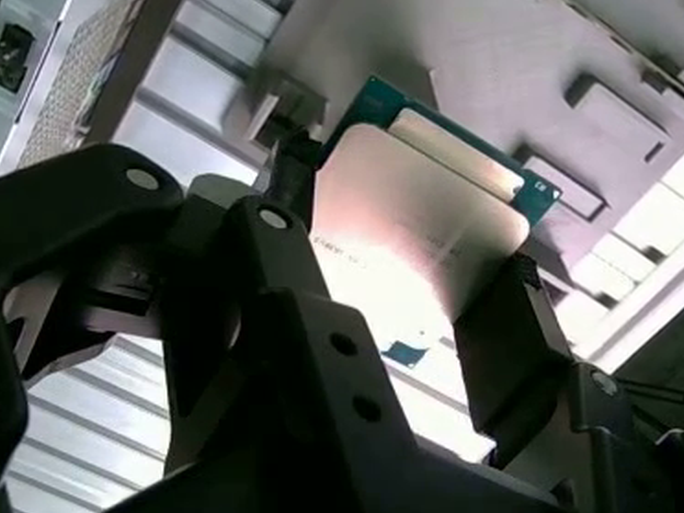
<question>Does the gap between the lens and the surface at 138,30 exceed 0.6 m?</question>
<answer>Nope.</answer>
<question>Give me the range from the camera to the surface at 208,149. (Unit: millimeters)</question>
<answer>Around 391 mm.</answer>
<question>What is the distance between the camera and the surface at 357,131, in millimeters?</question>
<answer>Around 157 mm.</answer>
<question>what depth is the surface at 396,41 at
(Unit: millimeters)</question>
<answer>Around 362 mm.</answer>
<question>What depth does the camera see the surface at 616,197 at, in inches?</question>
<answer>Around 16 in.</answer>
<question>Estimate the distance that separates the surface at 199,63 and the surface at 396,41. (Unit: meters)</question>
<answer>Around 0.10 m.</answer>
